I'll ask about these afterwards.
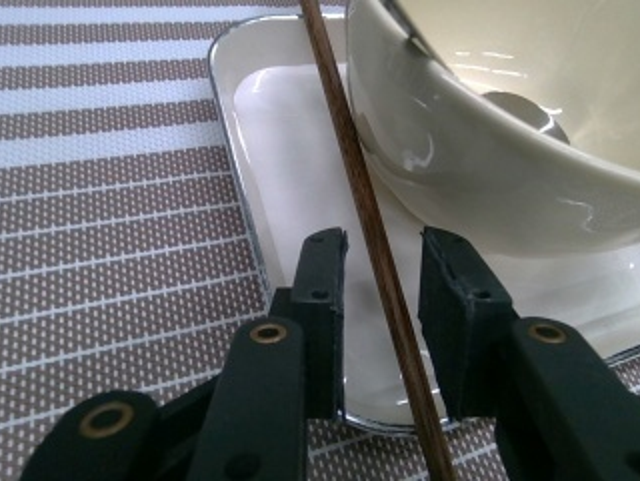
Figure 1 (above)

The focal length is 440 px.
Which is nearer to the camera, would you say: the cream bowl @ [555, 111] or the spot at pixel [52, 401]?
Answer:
the spot at pixel [52, 401]
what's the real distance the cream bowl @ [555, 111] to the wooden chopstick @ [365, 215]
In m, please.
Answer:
0.101m
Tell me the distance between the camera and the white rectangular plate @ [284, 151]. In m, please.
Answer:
0.152m
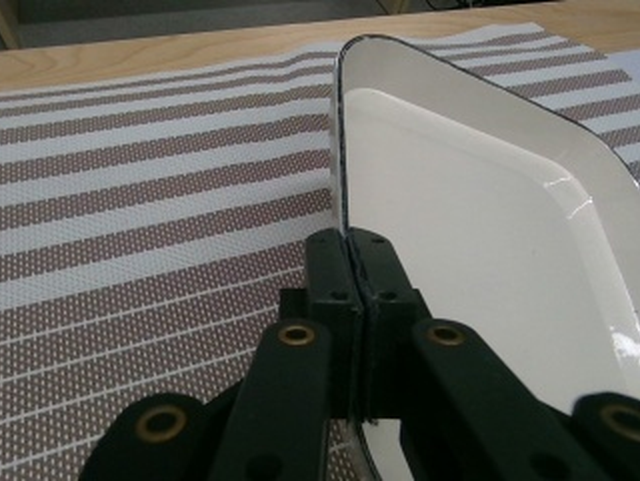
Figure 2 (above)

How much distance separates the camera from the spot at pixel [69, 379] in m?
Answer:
0.134m
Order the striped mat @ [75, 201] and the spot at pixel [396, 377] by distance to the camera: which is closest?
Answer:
the spot at pixel [396, 377]
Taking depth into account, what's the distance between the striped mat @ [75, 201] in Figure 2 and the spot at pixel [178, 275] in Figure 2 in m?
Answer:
0.056m
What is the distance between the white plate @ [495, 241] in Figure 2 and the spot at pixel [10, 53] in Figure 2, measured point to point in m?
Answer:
0.280m
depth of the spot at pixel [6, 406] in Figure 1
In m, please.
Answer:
0.102m
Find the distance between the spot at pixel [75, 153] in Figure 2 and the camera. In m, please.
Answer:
0.183m
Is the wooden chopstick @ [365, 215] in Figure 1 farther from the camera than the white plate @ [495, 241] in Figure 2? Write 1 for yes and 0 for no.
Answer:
0
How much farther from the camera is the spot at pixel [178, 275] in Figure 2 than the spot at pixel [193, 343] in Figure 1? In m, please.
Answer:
0.044m
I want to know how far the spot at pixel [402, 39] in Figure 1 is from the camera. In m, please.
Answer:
0.082m
